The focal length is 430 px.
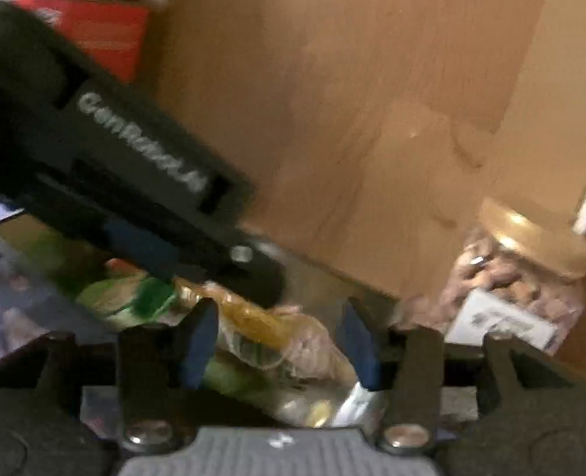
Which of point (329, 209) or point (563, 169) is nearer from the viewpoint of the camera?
point (563, 169)

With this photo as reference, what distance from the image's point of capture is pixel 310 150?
368 millimetres

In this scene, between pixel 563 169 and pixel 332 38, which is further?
pixel 332 38

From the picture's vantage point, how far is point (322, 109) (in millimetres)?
350

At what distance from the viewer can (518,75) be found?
0.895 ft

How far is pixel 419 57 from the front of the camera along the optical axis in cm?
30.0

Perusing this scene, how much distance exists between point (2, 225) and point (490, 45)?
335 mm

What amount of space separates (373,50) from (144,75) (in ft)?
0.775

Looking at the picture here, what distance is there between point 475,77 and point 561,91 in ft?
0.225

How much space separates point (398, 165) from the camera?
34.0cm

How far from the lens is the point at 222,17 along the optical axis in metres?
0.357

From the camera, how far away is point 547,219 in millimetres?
262

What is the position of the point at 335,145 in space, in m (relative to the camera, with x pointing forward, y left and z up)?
(0.358, -0.036, 0.077)

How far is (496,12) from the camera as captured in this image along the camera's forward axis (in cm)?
26.1

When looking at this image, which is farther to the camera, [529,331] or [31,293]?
[529,331]

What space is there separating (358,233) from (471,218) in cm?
9.9

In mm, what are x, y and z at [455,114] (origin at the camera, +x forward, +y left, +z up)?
(306, -125, 92)
